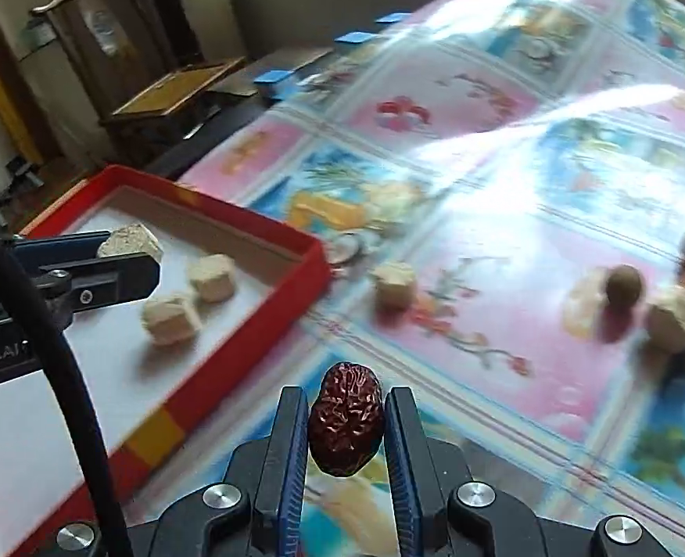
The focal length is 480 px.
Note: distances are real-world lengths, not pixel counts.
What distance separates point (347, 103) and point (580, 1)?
29.8cm

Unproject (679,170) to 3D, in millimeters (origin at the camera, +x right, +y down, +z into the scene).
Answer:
(248, -80, 285)

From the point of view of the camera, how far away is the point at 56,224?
1.222 feet

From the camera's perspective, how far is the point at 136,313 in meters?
0.289

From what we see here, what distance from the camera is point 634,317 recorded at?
0.218 m

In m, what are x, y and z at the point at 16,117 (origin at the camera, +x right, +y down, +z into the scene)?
(-1.331, -0.661, 1.563)

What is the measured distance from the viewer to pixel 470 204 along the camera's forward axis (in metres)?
0.307

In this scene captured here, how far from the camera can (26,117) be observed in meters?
1.607

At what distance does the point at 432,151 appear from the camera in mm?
363

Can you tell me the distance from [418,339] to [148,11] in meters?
1.876

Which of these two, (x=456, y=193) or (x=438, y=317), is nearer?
(x=438, y=317)

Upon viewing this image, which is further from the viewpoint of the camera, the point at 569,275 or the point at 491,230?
the point at 491,230

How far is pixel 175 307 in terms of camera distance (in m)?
0.250

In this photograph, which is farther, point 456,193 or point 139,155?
point 139,155

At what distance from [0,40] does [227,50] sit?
98.1 centimetres

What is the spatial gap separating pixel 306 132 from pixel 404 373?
24.8cm

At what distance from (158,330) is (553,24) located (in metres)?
0.455

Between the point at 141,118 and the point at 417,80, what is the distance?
130.5cm

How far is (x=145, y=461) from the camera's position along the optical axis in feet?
0.667

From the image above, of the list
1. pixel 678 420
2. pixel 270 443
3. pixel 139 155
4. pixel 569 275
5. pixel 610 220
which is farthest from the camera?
pixel 139 155

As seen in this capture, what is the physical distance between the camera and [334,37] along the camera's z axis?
1682 mm

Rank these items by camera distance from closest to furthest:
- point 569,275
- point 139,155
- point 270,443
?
point 270,443 → point 569,275 → point 139,155

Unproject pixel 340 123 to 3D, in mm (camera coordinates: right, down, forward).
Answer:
(-1, -132, 397)
